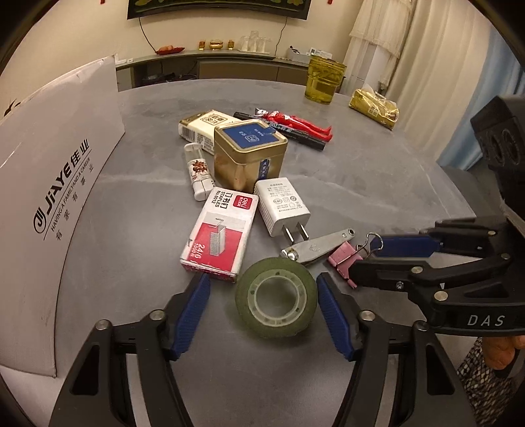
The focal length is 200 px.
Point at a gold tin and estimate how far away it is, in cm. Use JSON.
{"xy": [250, 150], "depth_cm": 13.8}
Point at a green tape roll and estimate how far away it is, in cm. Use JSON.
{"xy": [276, 294], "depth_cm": 11.6}
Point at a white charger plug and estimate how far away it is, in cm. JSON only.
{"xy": [283, 211], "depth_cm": 14.4}
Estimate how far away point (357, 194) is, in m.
0.20
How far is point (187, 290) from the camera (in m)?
0.09
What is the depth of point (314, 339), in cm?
11.2
